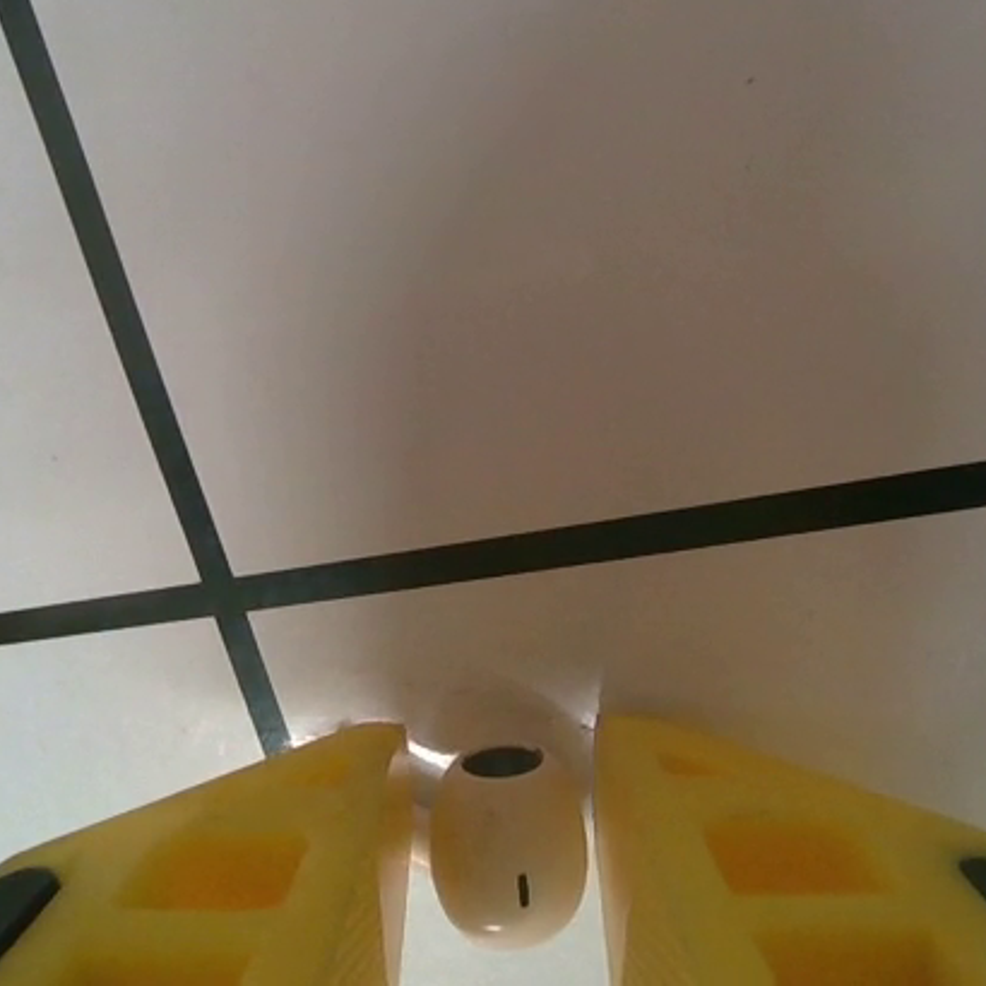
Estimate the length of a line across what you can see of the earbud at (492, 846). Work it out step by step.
Physical size: about 1.4 cm
Edge pixels: (431, 846), (585, 846)
Size in pixels = 585 - 431 = 154 px
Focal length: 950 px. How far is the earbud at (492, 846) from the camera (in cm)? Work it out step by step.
Depth = focal length * physical size / size in pixels = 950 * 1.4 / 154 = 8.6 cm
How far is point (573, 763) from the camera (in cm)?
9.6
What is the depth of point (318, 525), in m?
0.10
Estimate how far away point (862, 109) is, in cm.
7.2
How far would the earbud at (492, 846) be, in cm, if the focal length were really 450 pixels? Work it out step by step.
Depth = focal length * physical size / size in pixels = 450 * 1.4 / 154 = 4.1 cm
